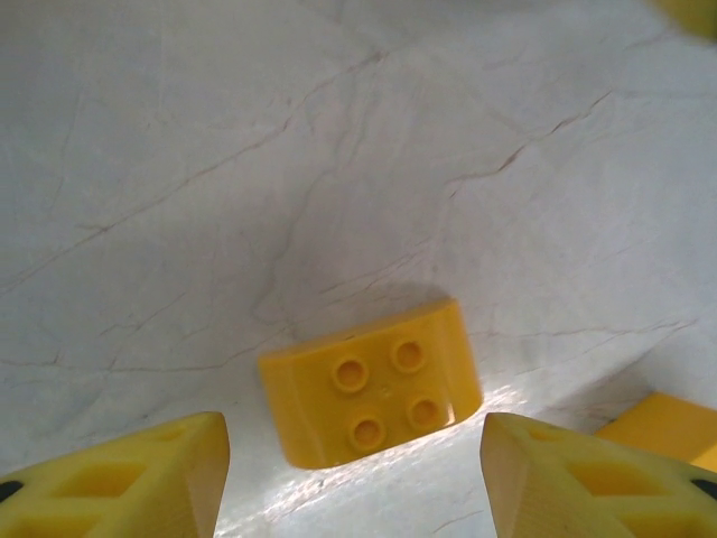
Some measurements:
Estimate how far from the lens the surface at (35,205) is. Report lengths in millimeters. 121 millimeters.
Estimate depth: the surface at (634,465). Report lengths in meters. 0.068 meters.
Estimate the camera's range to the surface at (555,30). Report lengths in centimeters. 14.6 centimeters.
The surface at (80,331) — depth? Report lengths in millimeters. 123 millimeters.
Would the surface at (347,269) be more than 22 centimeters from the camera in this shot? No.
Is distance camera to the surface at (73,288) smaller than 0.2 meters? Yes.
